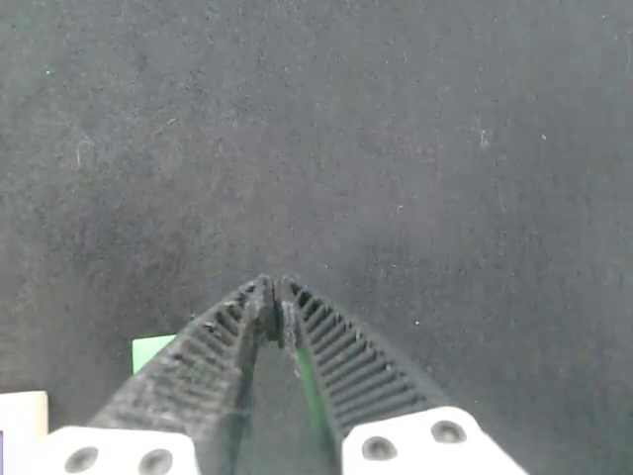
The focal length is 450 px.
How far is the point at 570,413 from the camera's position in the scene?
17.6 centimetres

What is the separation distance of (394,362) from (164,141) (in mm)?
130

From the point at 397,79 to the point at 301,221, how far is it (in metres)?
0.075

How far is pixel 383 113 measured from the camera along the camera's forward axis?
190mm

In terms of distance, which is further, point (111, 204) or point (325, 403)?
point (111, 204)

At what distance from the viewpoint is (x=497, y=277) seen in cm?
18.3

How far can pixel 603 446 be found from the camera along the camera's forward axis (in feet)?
0.575

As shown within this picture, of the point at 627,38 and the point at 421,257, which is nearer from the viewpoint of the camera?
the point at 421,257

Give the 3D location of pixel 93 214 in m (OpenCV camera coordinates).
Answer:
(-0.083, -0.006, 0.172)

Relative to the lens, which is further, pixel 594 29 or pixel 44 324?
pixel 594 29

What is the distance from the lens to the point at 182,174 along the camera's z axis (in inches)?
6.99

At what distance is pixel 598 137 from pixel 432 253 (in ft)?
0.306

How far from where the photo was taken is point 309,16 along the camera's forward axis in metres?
0.194

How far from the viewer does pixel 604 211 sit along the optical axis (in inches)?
7.57

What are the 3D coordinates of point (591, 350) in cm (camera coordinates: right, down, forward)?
(11.3, 4.8, 18.2)

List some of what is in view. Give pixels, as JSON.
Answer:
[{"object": "green square", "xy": [153, 348]}]

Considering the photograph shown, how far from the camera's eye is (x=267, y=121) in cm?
18.4

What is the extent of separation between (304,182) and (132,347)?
9.0 cm
